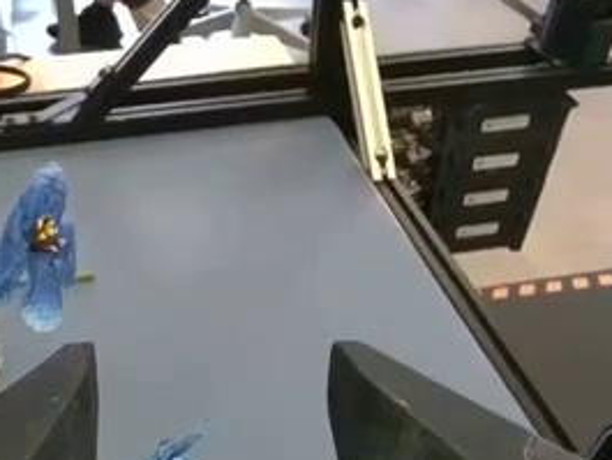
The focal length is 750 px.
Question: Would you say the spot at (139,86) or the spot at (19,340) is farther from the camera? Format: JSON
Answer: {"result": "spot at (139,86)"}

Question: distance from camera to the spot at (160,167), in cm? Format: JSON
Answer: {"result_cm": 61.2}

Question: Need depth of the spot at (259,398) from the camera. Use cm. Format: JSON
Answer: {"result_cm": 43.3}

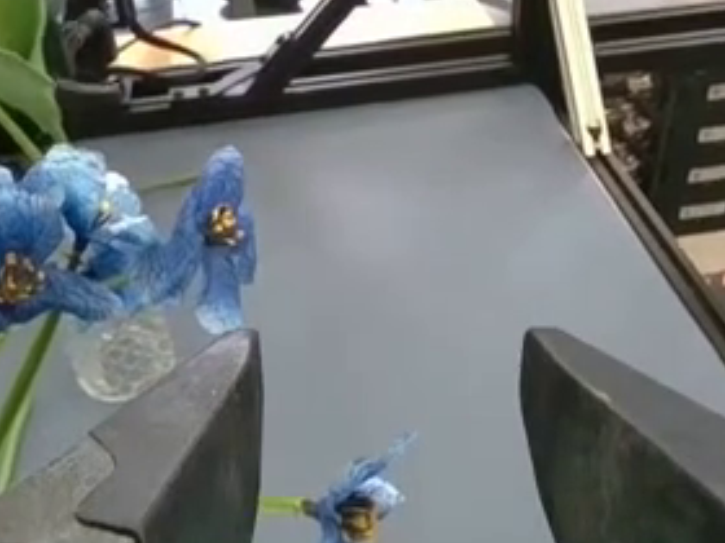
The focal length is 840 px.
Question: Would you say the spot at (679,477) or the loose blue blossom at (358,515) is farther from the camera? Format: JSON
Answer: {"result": "loose blue blossom at (358,515)"}

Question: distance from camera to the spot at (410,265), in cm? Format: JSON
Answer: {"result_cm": 51.7}

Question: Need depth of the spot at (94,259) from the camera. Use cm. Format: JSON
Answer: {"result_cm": 16.4}

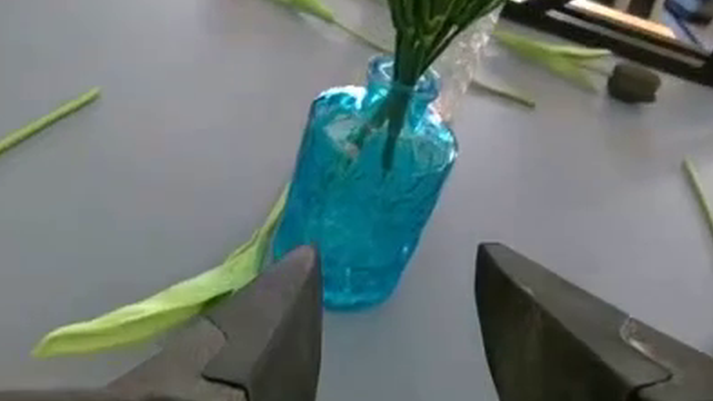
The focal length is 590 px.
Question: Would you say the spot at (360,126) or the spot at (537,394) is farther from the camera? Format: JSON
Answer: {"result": "spot at (360,126)"}

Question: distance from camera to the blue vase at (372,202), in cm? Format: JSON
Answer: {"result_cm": 23.0}

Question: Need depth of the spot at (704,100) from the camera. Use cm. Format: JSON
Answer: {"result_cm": 60.3}

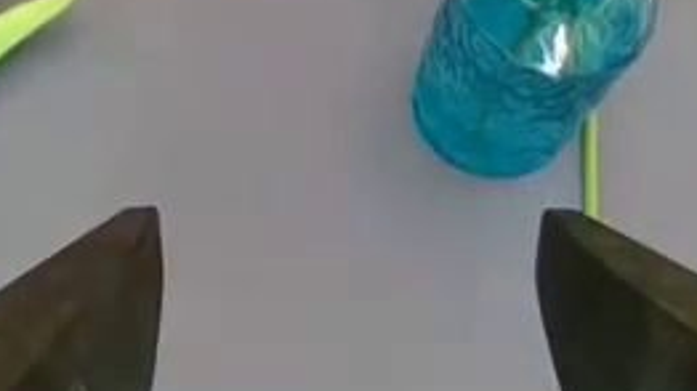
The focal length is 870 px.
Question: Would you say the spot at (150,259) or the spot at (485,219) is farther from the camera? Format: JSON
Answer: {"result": "spot at (485,219)"}

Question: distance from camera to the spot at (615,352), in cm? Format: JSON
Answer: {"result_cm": 9.0}

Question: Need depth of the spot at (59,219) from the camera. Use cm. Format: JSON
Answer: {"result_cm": 30.5}

